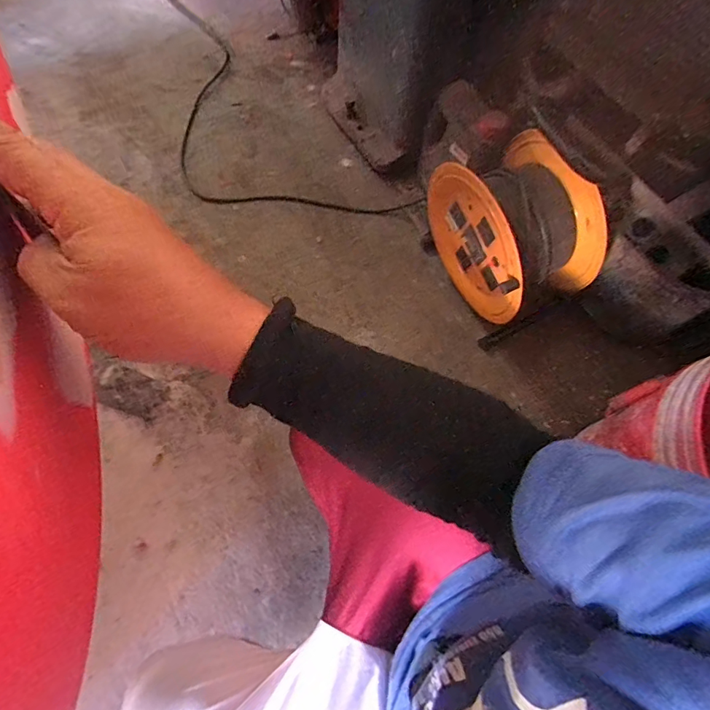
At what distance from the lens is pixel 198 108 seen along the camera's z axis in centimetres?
114.9

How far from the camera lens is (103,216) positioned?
7.59 inches

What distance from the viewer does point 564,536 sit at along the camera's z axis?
228 millimetres

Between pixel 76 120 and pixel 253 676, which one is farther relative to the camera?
pixel 76 120

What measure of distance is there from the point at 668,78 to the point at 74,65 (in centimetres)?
140.0

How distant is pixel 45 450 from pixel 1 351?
2.21 inches

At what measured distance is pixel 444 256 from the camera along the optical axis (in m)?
0.922

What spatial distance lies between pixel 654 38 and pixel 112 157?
111.3 centimetres

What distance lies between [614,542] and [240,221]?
38.46 inches

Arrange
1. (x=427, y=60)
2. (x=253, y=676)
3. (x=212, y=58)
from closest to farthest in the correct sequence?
(x=253, y=676), (x=427, y=60), (x=212, y=58)

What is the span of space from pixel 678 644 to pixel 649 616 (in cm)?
1.2

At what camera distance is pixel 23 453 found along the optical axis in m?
0.207

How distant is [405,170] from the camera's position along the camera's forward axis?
1.020 metres

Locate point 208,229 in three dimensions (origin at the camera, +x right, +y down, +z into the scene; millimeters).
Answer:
(-331, -282, 1009)

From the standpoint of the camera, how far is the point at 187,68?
1208 millimetres

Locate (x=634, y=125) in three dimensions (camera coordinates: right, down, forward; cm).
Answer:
(43.4, -35.7, 69.6)

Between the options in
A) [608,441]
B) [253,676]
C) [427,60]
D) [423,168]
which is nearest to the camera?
[253,676]

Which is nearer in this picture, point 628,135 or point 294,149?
point 628,135

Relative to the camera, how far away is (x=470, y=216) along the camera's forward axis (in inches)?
29.70

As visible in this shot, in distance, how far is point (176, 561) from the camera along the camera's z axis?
2.500 feet

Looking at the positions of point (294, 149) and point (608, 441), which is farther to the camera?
point (294, 149)

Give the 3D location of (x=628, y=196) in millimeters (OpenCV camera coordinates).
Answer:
(473, -274, 775)

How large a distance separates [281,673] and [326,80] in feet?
4.083
